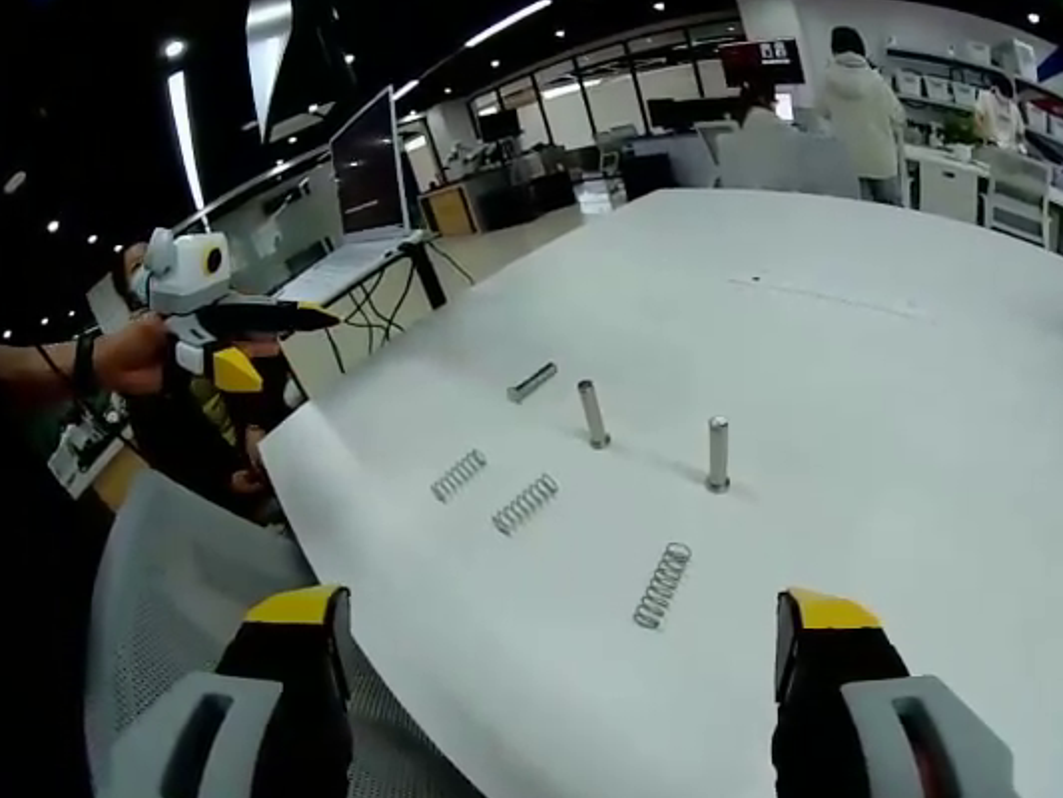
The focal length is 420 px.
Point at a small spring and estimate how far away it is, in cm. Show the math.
Position in the image: (465, 469)
Edges: (435, 497), (481, 453)
Apparent span = √((481 - 435)² + (497 - 453)²) = 64 px
Real span ≈ 5.6 cm
Distance from the camera = focal length × real span / apparent span = 420 × 5.6 / 64 = 36.8 cm
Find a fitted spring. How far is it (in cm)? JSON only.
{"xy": [669, 569], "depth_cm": 23.7}
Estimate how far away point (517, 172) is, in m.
4.706
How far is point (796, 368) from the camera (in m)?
0.345
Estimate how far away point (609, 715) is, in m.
0.177
